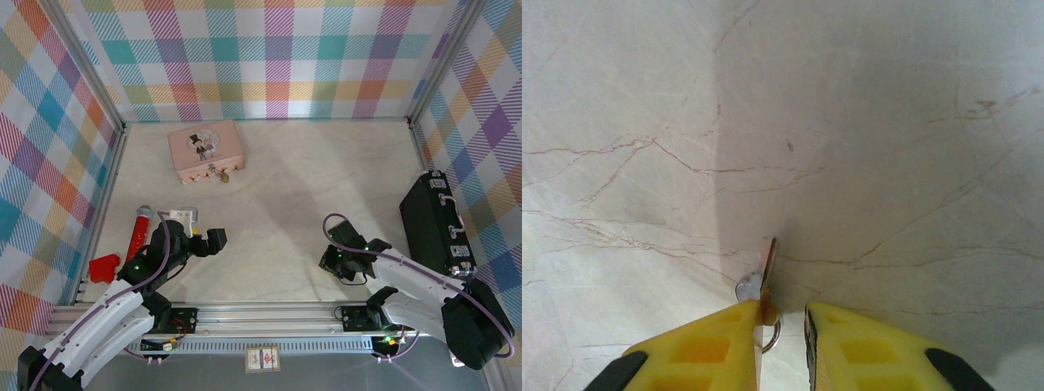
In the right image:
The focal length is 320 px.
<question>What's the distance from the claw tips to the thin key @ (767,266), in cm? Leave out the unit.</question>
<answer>1.6</answer>
